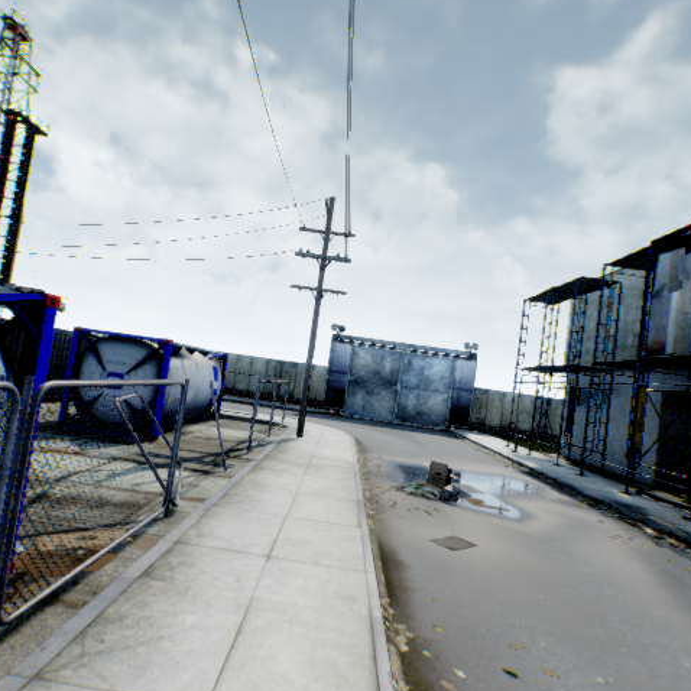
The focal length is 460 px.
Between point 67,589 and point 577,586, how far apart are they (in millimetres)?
7312

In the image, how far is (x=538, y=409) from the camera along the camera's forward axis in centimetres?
3697

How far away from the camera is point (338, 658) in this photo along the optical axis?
4226 millimetres

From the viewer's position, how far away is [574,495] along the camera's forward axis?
51.5 feet

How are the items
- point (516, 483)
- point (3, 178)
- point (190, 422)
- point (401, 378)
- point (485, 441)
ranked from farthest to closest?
point (3, 178), point (401, 378), point (485, 441), point (190, 422), point (516, 483)

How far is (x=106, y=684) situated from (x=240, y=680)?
1021 mm

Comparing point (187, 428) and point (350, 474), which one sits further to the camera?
point (187, 428)

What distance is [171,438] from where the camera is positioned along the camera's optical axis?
14.2 meters

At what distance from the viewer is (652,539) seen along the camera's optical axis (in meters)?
11.3

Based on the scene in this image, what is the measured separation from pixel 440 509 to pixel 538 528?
2.22 m

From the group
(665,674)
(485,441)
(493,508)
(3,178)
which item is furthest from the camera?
(3,178)

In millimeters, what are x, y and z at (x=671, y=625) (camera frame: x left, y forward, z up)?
(-4537, 6571, -3926)

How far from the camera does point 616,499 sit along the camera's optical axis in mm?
14976

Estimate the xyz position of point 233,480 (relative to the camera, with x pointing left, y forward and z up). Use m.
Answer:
(2.51, 10.14, -3.03)

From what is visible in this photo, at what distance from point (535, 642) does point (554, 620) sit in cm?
83

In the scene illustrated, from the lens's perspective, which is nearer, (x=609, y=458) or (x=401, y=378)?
(x=609, y=458)

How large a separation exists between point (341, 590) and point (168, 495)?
3201 mm

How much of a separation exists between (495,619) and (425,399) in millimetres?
31126

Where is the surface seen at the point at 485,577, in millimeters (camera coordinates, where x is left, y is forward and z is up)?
(-2168, 7271, -3653)

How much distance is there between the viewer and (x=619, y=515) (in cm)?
1336

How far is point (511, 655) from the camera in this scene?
5.12 m

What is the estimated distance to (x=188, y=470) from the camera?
34.3 ft

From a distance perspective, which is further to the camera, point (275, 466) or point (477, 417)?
point (477, 417)
